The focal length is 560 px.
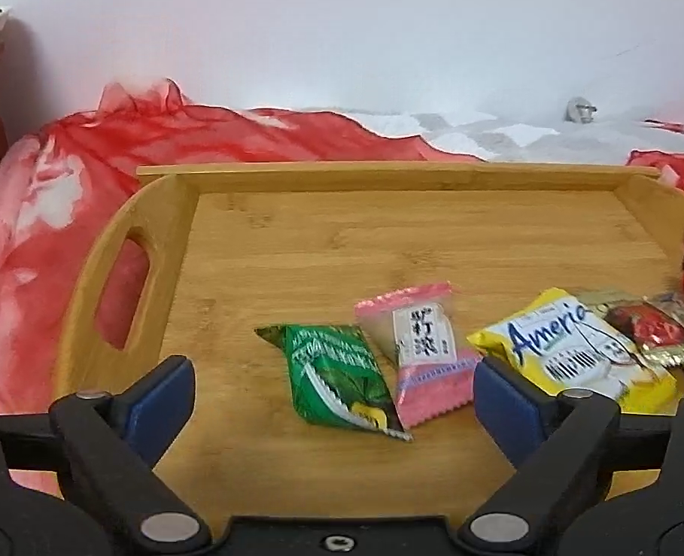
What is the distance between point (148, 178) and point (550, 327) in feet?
0.86

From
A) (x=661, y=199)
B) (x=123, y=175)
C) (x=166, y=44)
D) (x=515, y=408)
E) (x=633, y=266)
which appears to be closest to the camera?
(x=515, y=408)

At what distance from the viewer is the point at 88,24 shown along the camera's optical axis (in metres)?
0.51

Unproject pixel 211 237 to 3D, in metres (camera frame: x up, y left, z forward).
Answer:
(0.023, 0.077, 0.325)

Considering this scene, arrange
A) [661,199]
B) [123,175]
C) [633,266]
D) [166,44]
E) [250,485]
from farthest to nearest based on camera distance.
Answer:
[166,44] > [123,175] > [661,199] > [633,266] > [250,485]

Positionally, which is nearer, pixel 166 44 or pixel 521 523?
pixel 521 523

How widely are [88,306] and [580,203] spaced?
12.56 inches

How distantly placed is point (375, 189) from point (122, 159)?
0.703 ft

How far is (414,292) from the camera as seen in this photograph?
259mm

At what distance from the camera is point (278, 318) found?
272mm

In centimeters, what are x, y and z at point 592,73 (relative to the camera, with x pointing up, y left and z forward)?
(23.9, -30.1, 59.1)

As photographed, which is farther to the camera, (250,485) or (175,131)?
(175,131)

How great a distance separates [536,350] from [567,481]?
167 millimetres

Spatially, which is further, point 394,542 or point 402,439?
point 402,439

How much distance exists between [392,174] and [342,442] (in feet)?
0.67

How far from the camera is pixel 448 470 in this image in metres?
0.20

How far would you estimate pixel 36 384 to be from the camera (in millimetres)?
239

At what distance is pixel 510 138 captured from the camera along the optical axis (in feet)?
1.63

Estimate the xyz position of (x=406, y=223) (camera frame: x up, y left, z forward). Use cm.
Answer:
(3.3, -4.0, 34.2)

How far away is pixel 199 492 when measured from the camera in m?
0.20

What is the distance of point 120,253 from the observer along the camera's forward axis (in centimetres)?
27.7

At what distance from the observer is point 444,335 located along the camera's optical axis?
0.23 meters

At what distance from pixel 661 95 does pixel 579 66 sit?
0.14 metres
